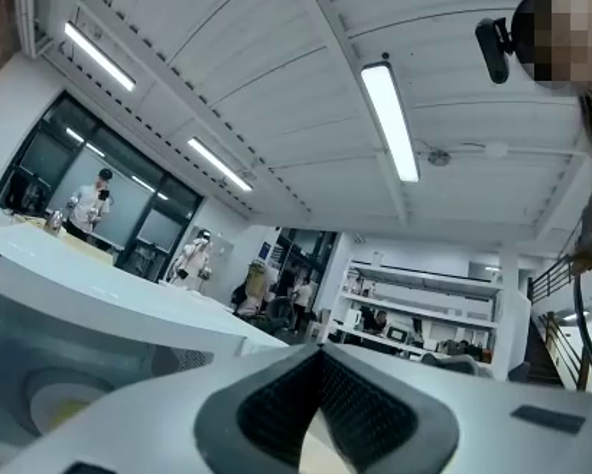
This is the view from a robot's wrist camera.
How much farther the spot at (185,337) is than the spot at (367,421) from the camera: 0.16 m.
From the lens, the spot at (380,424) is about 0.06 m away.
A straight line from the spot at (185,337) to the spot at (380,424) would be 0.23 m long.
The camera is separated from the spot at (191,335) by 0.23 m.
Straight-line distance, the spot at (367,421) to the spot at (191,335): 0.22 m.
